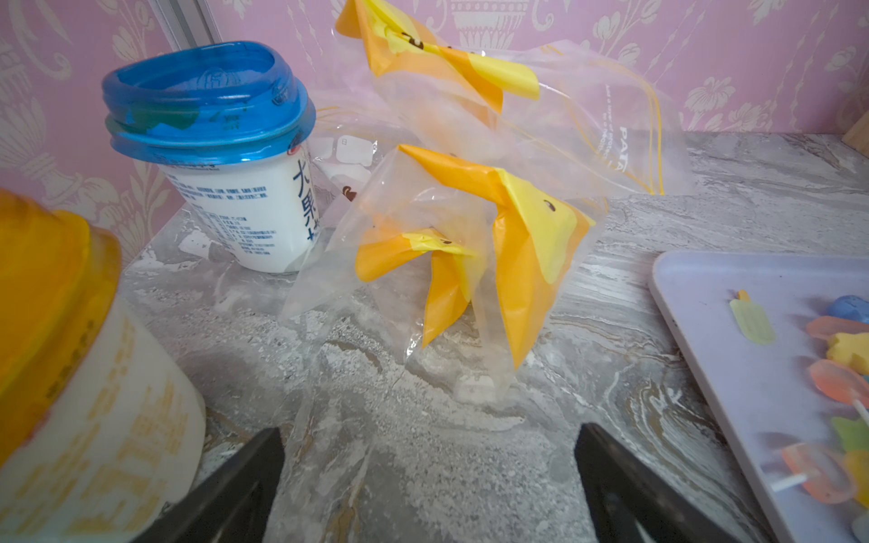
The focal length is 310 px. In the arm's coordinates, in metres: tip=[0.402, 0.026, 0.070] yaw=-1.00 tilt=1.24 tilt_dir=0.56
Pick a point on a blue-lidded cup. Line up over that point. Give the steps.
Blue-lidded cup: at (212, 114)
Spot straight below the gripper: (428, 484)
Gap right in the image: about -0.101 m
Gap up in the image: about 0.115 m
Image right, in the arm's axes = (cos(yaw), sin(yaw)) = (cos(-1.00), sin(-1.00)) = (0.540, -0.841)
Image up, in the arm's axes = (-sin(yaw), cos(yaw)) = (0.841, 0.540)
Move = gap right * image right + gap up * image up = -0.101 * (0.540, -0.841) + 0.115 * (0.841, 0.540) = (0.042, 0.147) m
Goal = tip + move = (0.402, 0.026) + (0.042, 0.147) = (0.444, 0.173) m
Distance to move = sqrt(0.042^2 + 0.147^2) = 0.153 m
Lined up already (within 0.02 m)? 0.153 >= 0.02, so no
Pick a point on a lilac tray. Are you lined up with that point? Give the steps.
Lilac tray: at (767, 404)
Spot straight below the gripper: (428, 484)
Gap right in the image: about 0.173 m
Gap up in the image: about 0.031 m
Image right, in the arm's axes = (cos(yaw), sin(yaw)) = (cos(-1.00), sin(-1.00)) = (0.540, -0.841)
Image up, in the arm's axes = (-sin(yaw), cos(yaw)) = (0.841, 0.540)
Move = gap right * image right + gap up * image up = 0.173 * (0.540, -0.841) + 0.031 * (0.841, 0.540) = (0.119, -0.129) m
Goal = tip + move = (0.402, 0.026) + (0.119, -0.129) = (0.521, -0.103) m
Distance to move = sqrt(0.119^2 + (-0.129)^2) = 0.176 m
Lined up (within 0.02 m)? 0.176 >= 0.02, so no
